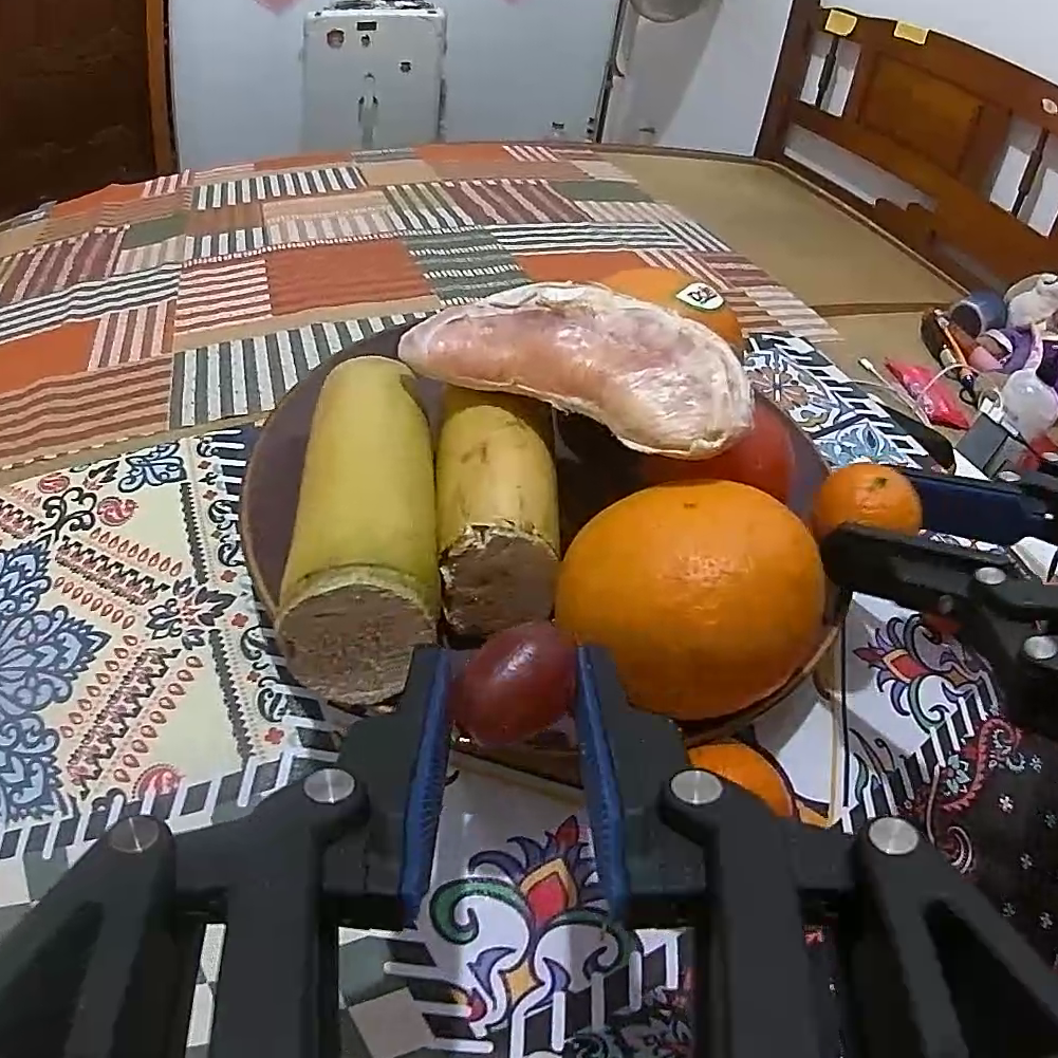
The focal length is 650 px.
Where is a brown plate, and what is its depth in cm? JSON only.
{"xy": [263, 494], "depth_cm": 18.5}
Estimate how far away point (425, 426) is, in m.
0.188
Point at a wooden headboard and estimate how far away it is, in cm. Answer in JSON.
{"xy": [992, 124], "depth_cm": 87.6}
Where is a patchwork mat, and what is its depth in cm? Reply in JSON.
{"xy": [305, 272], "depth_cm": 71.6}
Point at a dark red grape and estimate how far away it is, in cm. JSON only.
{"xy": [514, 679], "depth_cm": 11.5}
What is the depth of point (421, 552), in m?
0.144
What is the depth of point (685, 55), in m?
1.635
